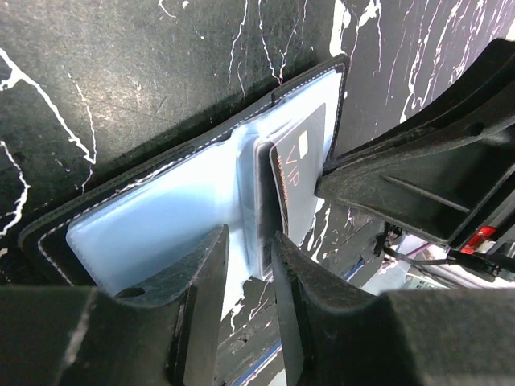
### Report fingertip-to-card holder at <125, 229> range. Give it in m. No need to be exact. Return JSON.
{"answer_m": 0.06}

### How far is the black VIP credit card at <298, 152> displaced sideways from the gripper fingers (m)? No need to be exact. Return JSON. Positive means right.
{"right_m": 0.02}

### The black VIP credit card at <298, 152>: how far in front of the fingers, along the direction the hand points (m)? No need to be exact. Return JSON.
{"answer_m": 0.03}

